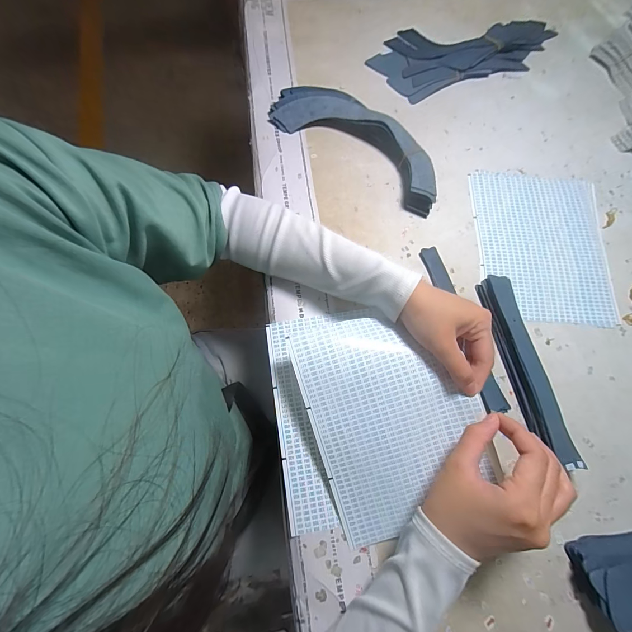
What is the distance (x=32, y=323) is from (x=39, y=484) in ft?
0.248

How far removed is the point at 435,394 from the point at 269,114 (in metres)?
0.415

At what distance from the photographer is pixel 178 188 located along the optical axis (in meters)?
0.289

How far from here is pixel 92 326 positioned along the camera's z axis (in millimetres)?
183

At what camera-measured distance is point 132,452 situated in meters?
0.185

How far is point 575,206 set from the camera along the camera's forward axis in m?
0.417

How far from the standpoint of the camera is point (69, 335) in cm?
17.2

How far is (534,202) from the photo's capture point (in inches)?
16.40

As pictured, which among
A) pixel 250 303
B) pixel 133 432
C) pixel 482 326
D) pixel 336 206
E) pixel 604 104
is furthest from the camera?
pixel 250 303

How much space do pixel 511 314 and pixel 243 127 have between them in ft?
5.965

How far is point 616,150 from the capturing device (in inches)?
17.78

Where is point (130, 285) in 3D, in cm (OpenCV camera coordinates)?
(-13.2, -2.2, 22.9)

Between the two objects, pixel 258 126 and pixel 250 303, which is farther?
pixel 250 303

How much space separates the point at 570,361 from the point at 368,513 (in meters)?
0.274

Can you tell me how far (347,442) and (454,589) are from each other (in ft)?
0.409

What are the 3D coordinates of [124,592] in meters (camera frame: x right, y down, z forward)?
(-0.095, 0.136, 0.159)

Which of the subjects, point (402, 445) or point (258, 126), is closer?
point (402, 445)

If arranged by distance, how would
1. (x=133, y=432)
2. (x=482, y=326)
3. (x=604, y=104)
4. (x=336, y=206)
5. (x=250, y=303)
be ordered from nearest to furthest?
1. (x=133, y=432)
2. (x=482, y=326)
3. (x=336, y=206)
4. (x=604, y=104)
5. (x=250, y=303)

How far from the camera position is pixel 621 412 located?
13.39 inches

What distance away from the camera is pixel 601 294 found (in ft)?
1.247

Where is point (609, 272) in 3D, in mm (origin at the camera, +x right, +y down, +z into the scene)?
(354, -52, 389)

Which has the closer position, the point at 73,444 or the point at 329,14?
the point at 73,444

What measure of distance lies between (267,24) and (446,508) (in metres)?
0.661
